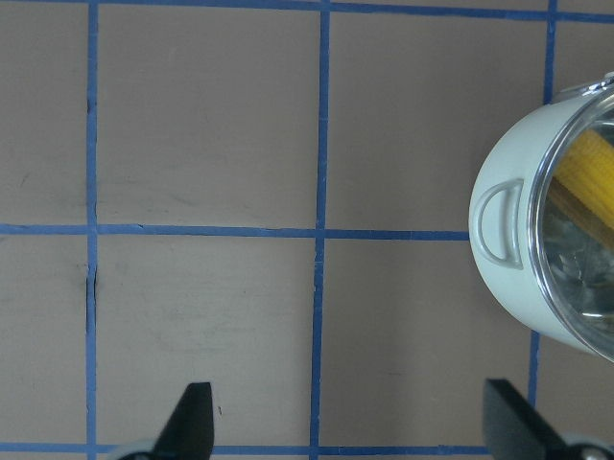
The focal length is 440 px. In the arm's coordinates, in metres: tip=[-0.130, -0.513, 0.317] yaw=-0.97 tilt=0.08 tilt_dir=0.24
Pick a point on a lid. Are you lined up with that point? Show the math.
Lid: pixel (572, 194)
Going straight down, the gripper lands at: (313, 275)
Gap right in the image ≈ 0.241 m
Gap up in the image ≈ 0.082 m
Image right, in the arm's axes = (cos(yaw), sin(yaw)) = (cos(-0.97), sin(-0.97)) = (0.565, -0.825)
Image up, in the arm's axes = (-sin(yaw), cos(yaw)) = (0.825, 0.565)
Move = gap right · image right + gap up · image up = 0.241 · (0.565, -0.825) + 0.082 · (0.825, 0.565) = (0.204, -0.152) m
New position = tip + move = (-0.130, -0.513) + (0.204, -0.152) = (0.074, -0.665) m
Distance to move = √(0.204² + (-0.152)²) = 0.254 m
Lined up (within 0.02 m)? 0.254 ≥ 0.02, so no
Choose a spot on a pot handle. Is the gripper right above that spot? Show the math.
Pot handle: pixel (510, 261)
Going straight down, the gripper lands at: (313, 275)
Gap right in the image ≈ 0.159 m
Gap up in the image ≈ 0.025 m
Image right, in the arm's axes = (cos(yaw), sin(yaw)) = (cos(-0.97), sin(-0.97)) = (0.565, -0.825)
Image up, in the arm's axes = (-sin(yaw), cos(yaw)) = (0.825, 0.565)
Move = gap right · image right + gap up · image up = 0.159 · (0.565, -0.825) + 0.025 · (0.825, 0.565) = (0.110, -0.117) m
New position = tip + move = (-0.130, -0.513) + (0.110, -0.117) = (-0.020, -0.630) m
Distance to move = √(0.110² + (-0.117)²) = 0.161 m
Lined up (within 0.02 m)? 0.161 ≥ 0.02, so no
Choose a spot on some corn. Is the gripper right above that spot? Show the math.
Corn: pixel (585, 172)
Going straight down, the gripper lands at: (313, 275)
Gap right in the image ≈ 0.236 m
Gap up in the image ≈ 0.100 m
Image right, in the arm's axes = (cos(yaw), sin(yaw)) = (cos(-0.97), sin(-0.97)) = (0.565, -0.825)
Image up, in the arm's axes = (-sin(yaw), cos(yaw)) = (0.825, 0.565)
Move = gap right · image right + gap up · image up = 0.236 · (0.565, -0.825) + 0.100 · (0.825, 0.565) = (0.216, -0.138) m
New position = tip + move = (-0.130, -0.513) + (0.216, -0.138) = (0.086, -0.651) m
Distance to move = √(0.216² + (-0.138)²) = 0.256 m
Lined up (within 0.02 m)? 0.256 ≥ 0.02, so no
